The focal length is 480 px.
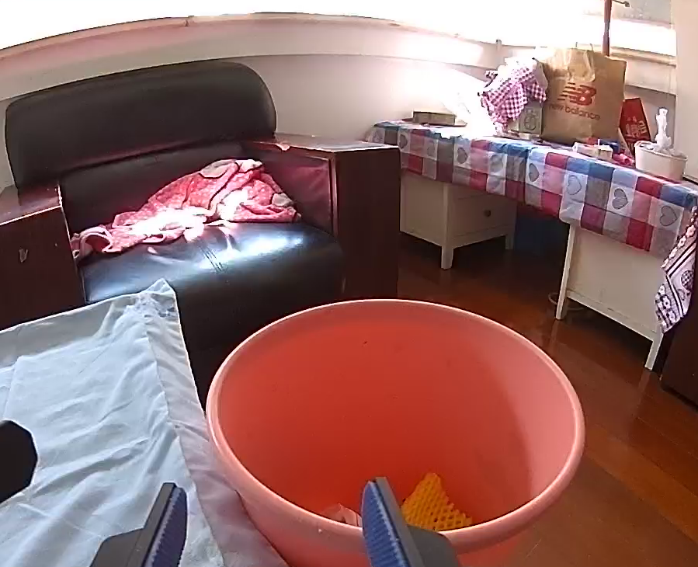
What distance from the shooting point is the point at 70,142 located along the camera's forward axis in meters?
1.119

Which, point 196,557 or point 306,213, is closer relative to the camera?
point 196,557

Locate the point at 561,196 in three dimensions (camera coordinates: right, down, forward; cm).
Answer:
(63.4, -27.8, 131.4)

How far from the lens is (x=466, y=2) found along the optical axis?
6.297ft

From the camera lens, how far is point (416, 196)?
6.130ft

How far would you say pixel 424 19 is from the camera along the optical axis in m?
1.828

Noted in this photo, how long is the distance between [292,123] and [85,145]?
30.57 inches

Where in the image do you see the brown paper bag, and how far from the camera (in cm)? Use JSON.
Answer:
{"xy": [579, 95], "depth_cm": 148.5}

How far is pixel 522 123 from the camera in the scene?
1.618 metres

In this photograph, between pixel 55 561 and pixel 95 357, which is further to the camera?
pixel 95 357

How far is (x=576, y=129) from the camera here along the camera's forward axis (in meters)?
1.525

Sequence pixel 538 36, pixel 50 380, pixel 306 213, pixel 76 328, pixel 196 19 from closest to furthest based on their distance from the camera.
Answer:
pixel 50 380, pixel 76 328, pixel 306 213, pixel 196 19, pixel 538 36

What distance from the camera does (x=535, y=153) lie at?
4.449ft

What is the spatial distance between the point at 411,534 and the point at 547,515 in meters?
0.836

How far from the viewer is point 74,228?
43.04 inches

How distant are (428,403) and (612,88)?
1623 mm

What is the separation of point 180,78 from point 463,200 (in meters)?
1.094

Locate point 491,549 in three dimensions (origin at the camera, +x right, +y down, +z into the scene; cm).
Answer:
(6.9, 11.4, 18.4)
